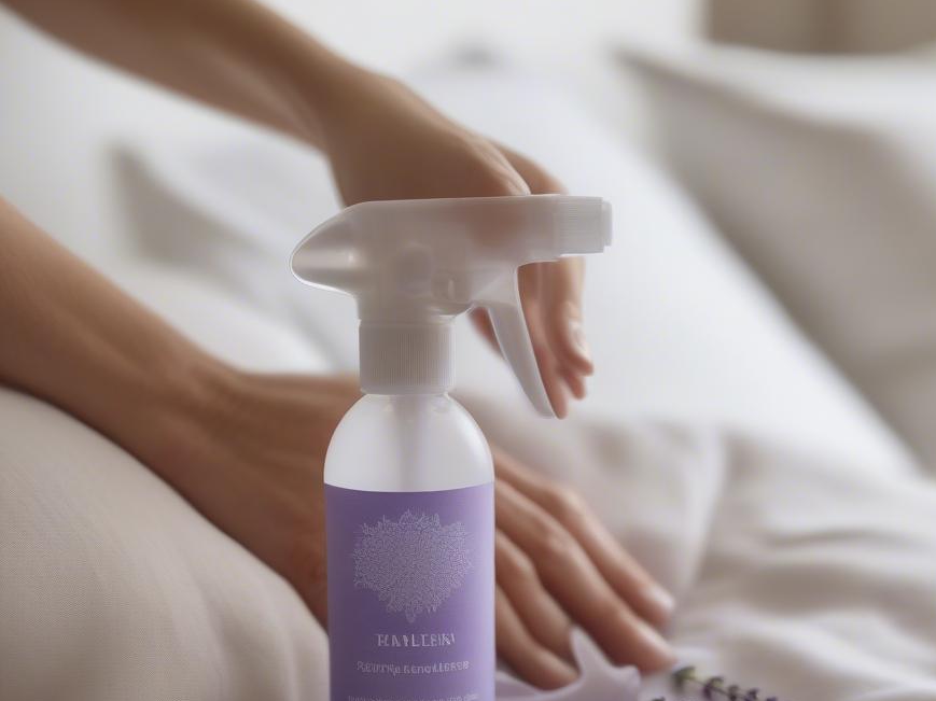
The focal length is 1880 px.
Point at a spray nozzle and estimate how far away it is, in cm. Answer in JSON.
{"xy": [446, 278], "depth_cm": 64.2}
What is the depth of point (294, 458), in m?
0.720
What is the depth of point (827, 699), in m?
0.693
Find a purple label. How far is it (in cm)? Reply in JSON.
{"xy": [411, 629], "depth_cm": 63.6}
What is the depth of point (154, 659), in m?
0.619
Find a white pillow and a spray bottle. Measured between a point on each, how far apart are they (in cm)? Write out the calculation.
White pillow: pixel (631, 291), depth ≈ 108.1 cm
Spray bottle: pixel (423, 468), depth ≈ 64.5 cm
Offset in the image plane ≈ 13.8 cm
Depth offset = 108.1 − 64.5 = 43.6 cm
Straight-line distance = √(offset in the image plane² + depth offset²) = √(13.8² + 43.6²) = 45.7 cm
